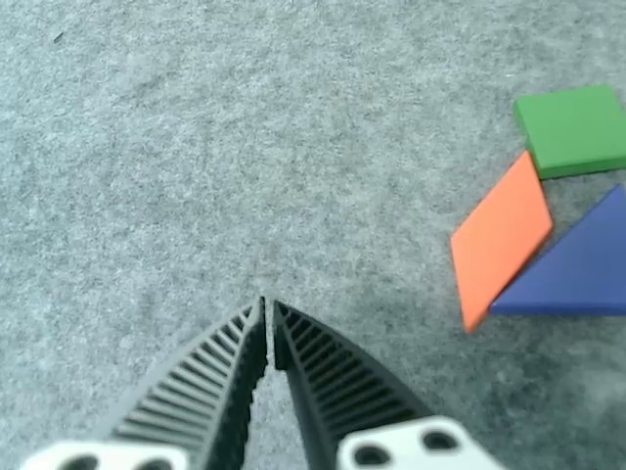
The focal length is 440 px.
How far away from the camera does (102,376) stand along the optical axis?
0.187 metres

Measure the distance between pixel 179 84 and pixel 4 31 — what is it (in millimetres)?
153

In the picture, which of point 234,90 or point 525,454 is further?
point 234,90

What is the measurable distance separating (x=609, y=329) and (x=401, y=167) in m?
0.099

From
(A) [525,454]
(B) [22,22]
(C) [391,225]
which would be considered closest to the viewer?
(A) [525,454]

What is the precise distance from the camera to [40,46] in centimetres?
28.0

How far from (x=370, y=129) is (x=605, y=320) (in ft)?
0.396

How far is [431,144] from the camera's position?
0.643 ft

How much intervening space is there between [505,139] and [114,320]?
0.613ft

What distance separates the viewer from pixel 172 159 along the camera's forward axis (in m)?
0.225

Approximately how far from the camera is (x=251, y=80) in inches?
9.11

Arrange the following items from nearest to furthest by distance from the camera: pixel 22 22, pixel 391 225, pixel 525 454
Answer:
pixel 525 454 → pixel 391 225 → pixel 22 22

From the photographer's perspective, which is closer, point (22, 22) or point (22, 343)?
point (22, 343)

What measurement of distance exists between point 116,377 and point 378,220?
0.128m

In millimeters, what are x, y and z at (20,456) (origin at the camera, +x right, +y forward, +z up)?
(-120, 180, -90)

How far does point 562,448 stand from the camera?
0.475 feet

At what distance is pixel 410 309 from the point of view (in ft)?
0.563

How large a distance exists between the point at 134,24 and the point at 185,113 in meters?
0.083

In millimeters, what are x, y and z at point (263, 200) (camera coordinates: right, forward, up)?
(-22, 203, 17)

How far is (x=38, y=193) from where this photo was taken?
23.4 centimetres

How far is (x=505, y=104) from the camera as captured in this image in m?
0.197

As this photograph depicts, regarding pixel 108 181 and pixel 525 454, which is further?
pixel 108 181

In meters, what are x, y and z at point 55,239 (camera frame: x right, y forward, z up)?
(-0.127, 0.220, -0.001)
